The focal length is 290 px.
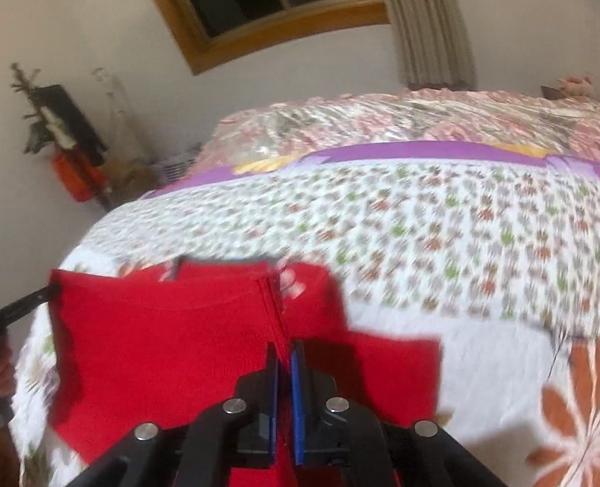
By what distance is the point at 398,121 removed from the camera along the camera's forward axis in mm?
891

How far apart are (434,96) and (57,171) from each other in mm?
2373

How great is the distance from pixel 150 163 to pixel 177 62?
1102mm

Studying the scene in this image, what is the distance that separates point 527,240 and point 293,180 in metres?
0.267

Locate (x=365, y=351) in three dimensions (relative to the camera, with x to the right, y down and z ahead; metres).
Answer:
(0.048, 0.076, 0.189)

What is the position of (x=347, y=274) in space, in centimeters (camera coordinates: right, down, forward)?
(4.2, 2.7, 25.2)

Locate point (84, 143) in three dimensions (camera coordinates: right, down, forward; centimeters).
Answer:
(-145.2, -74.1, 146.6)

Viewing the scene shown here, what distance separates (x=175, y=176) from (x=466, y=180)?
236.9 cm

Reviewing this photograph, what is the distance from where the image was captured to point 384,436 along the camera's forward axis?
63 mm

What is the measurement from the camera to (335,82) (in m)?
1.601

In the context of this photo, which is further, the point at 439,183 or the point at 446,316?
the point at 439,183

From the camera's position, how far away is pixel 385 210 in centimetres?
26.5

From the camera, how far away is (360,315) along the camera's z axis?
228mm

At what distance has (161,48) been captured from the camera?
5.407 ft

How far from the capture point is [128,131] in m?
2.170

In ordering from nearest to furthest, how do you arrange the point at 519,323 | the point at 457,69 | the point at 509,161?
the point at 519,323, the point at 509,161, the point at 457,69

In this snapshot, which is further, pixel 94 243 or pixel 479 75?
pixel 479 75

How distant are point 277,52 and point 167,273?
5.767 ft

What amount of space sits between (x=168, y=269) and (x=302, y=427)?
0.354m

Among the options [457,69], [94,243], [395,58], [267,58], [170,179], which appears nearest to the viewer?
[94,243]

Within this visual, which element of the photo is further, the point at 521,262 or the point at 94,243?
the point at 94,243

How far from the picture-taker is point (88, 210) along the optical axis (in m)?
1.830

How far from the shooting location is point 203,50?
167.1 centimetres
